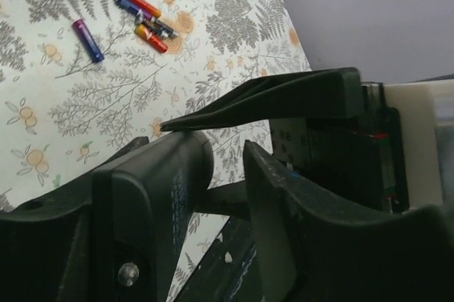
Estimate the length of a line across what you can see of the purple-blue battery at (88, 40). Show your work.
Physical size ≈ 4.2 cm
Edges: (76, 20), (100, 61)
Size in pixels = √((100 - 76)² + (61 - 20)²) = 48 px
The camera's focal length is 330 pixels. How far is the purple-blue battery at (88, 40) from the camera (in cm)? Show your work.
Depth = focal length × physical size / size in pixels = 330 × 4.2 / 48 = 28.9 cm
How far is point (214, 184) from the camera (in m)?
0.404
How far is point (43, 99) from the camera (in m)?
0.270
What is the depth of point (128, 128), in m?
0.326
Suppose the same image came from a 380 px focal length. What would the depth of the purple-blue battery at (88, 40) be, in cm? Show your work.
Depth = focal length × physical size / size in pixels = 380 × 4.2 / 48 = 33.2 cm
